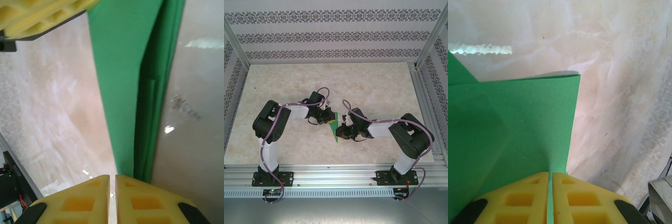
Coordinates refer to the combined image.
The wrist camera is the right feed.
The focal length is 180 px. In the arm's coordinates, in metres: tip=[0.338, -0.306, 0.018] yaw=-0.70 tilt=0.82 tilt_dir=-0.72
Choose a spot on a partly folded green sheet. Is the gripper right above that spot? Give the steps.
Partly folded green sheet: at (496, 126)
Where the gripper would land: (547, 178)
Offset right in the image ≈ -0.024 m
Offset up in the image ≈ 0.041 m
Image right, in the arm's axes = (cos(yaw), sin(yaw)) = (cos(-0.70), sin(-0.70)) = (0.765, -0.644)
Image up, in the arm's axes = (-sin(yaw), cos(yaw)) = (0.644, 0.765)
Move = offset right * image right + offset up * image up = -0.024 * (0.765, -0.644) + 0.041 * (0.644, 0.765) = (0.008, 0.047) m
New position = tip + move = (0.338, -0.306) + (0.008, 0.047) = (0.346, -0.259) m
Distance to move = sqrt(0.008^2 + 0.047^2) = 0.048 m
Lined up (within 0.02 m)? 0.048 >= 0.02, so no
